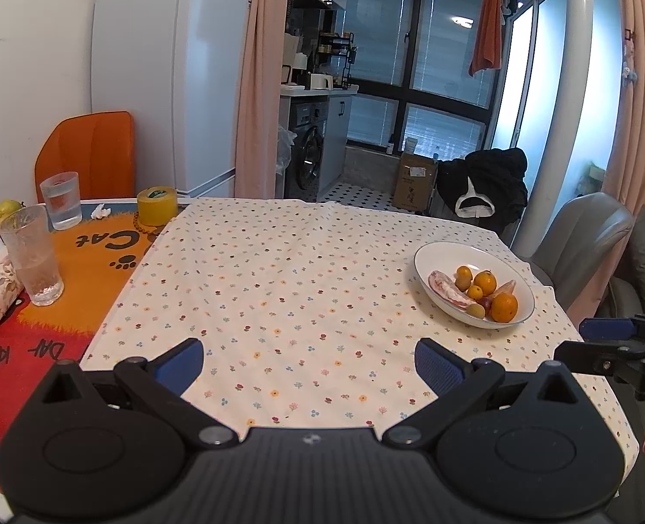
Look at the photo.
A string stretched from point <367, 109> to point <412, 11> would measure 1.08 m.
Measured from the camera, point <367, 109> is 2.76 m away.
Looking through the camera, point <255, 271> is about 0.46 m away.
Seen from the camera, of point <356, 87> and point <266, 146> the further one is point <356, 87>.
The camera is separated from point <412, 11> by 2.13 m.
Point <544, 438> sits 0.05 m from the camera.
